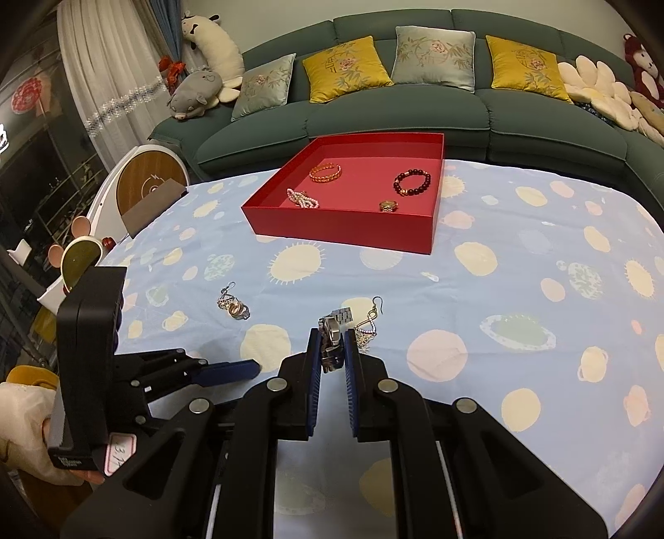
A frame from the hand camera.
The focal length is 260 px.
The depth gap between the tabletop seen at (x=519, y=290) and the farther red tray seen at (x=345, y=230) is 8 cm.
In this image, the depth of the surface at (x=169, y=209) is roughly 57 cm.
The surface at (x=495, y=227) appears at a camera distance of 25 cm.
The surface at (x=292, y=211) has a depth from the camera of 28 cm.
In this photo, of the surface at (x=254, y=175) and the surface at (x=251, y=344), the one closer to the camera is the surface at (x=251, y=344).
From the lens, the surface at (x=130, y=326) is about 29 cm away.
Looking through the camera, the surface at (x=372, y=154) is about 43 cm away.
